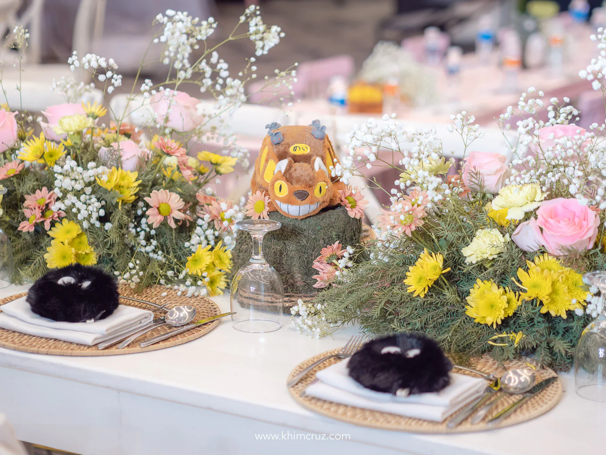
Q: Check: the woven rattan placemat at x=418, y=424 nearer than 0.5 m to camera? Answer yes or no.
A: no
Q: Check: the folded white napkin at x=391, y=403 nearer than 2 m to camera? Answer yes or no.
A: yes
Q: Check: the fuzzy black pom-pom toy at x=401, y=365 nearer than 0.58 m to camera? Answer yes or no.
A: no
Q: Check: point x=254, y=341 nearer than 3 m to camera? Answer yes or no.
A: yes
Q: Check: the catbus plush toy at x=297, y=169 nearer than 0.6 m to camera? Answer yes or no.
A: no
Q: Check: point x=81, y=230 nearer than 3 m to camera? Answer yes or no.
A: yes
